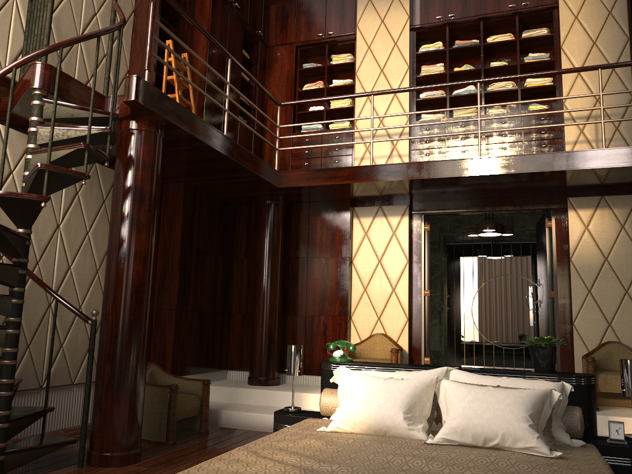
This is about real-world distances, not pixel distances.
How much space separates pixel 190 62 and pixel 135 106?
2.14 meters

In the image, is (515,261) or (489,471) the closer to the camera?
(489,471)

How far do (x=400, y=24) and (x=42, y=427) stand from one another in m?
5.11

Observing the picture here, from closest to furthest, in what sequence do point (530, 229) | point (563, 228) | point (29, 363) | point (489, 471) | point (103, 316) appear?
point (489, 471), point (103, 316), point (29, 363), point (563, 228), point (530, 229)

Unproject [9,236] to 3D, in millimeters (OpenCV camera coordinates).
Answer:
(-1610, -5, 2875)

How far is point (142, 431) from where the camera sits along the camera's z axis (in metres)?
4.03

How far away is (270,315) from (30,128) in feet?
9.71

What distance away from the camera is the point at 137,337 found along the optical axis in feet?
11.4

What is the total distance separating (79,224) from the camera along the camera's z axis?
4.30m

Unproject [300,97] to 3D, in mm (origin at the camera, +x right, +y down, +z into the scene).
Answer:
(-180, -1659, 6524)

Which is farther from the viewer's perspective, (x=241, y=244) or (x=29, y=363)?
(x=241, y=244)

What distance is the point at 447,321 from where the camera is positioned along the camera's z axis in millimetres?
7198

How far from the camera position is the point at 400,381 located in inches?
102

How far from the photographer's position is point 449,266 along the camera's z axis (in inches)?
287

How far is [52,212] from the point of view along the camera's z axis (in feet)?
13.2

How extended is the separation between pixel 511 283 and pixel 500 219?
0.85 metres

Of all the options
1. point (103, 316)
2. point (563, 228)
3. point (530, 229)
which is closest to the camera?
point (103, 316)

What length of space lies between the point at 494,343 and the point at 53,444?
536 centimetres

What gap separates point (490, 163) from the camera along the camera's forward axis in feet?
15.5

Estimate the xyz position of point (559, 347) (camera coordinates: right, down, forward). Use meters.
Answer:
(2.27, 1.03, 5.11)

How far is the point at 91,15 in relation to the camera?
4472mm

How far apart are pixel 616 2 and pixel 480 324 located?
12.8 ft

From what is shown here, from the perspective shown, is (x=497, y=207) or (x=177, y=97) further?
(x=497, y=207)
